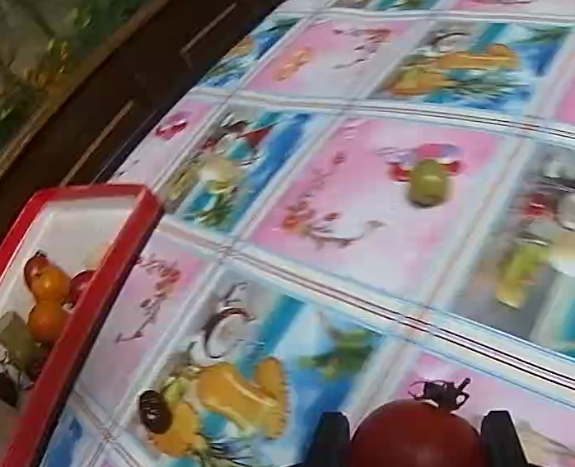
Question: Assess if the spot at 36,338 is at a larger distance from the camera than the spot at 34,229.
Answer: nope

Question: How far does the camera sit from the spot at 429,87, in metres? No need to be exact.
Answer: Depth: 0.36 m.

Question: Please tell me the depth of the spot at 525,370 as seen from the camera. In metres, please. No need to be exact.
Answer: Its depth is about 0.19 m.

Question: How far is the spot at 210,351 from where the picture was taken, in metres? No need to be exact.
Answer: Depth: 0.29 m.

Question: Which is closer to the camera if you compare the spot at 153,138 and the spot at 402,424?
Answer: Closer: the spot at 402,424

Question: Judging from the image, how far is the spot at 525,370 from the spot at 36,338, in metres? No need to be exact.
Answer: They're about 0.35 m apart.

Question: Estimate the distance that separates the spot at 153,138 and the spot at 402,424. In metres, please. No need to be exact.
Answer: ~0.47 m

